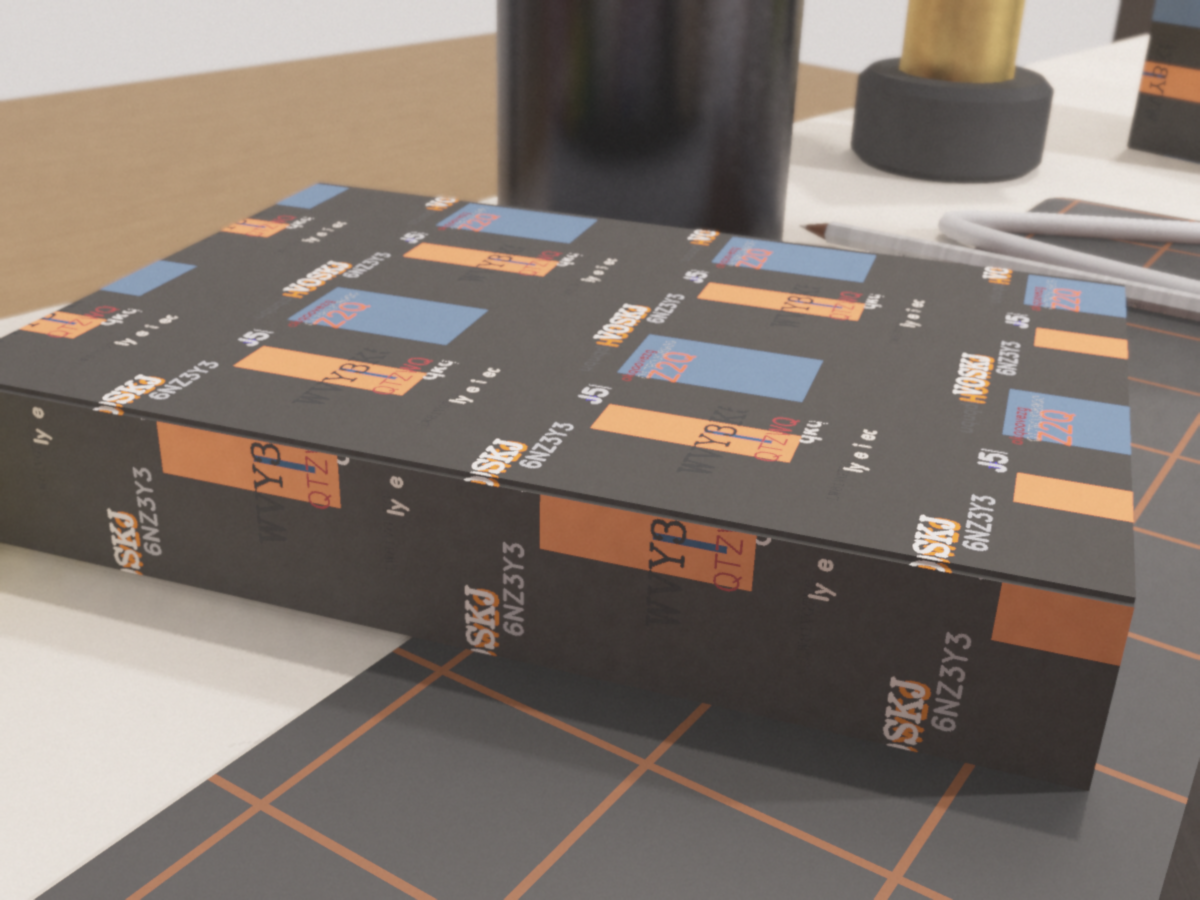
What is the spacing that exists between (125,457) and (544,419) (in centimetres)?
7.2

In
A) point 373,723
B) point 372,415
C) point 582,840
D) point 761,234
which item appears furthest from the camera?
point 761,234

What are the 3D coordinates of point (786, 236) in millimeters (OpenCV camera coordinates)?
(61, -69, 436)

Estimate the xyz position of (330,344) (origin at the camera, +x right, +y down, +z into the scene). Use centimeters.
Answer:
(-5.1, -2.0, 25.2)

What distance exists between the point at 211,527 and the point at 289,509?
0.017m

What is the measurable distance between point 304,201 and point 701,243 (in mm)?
101

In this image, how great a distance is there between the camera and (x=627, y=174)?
13.97 inches

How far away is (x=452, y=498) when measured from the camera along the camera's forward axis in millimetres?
210

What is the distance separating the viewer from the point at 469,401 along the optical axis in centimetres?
23.1

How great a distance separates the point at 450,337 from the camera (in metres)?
0.257

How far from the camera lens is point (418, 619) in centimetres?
22.2

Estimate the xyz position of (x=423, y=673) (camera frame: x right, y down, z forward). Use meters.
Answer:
(-0.028, 0.036, 0.215)

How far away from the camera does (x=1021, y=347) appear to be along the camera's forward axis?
26.1 centimetres

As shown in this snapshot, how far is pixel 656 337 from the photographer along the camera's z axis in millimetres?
260

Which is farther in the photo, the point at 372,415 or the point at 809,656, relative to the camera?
the point at 372,415

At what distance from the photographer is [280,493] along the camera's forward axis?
0.723ft

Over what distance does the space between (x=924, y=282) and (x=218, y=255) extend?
0.156m

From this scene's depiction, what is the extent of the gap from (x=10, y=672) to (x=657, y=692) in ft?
0.340

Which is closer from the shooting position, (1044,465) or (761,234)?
(1044,465)

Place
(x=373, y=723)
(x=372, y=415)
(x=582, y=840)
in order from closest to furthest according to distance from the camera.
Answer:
1. (x=582, y=840)
2. (x=373, y=723)
3. (x=372, y=415)

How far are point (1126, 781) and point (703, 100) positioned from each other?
0.695 feet

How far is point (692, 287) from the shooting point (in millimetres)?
287
